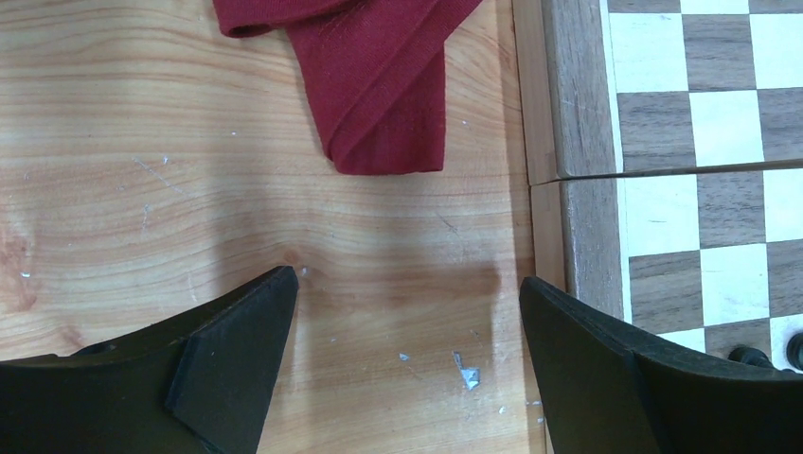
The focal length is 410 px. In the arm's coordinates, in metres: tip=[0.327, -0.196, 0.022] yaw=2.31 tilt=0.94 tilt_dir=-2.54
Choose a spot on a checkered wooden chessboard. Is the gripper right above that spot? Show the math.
Checkered wooden chessboard: at (706, 54)
Going straight down, the gripper lands at: (401, 279)
Gap right in the image ≈ 0.110 m
Gap up in the image ≈ 0.088 m
Image right, in the arm's axes = (cos(yaw), sin(yaw)) = (cos(2.31), sin(2.31)) = (-0.674, 0.739)
Image up, in the arm's axes = (-sin(yaw), cos(yaw)) = (-0.739, -0.674)
Move = gap right × image right + gap up × image up = 0.110 × (-0.674, 0.739) + 0.088 × (-0.739, -0.674) = (-0.139, 0.022) m
Target = tip + move = (0.327, -0.196) + (-0.139, 0.022) = (0.188, -0.174) m
Length of the move = √((-0.139)² + 0.022²) = 0.141 m
Lined up (within 0.02 m)? 0.141 ≥ 0.02, so no
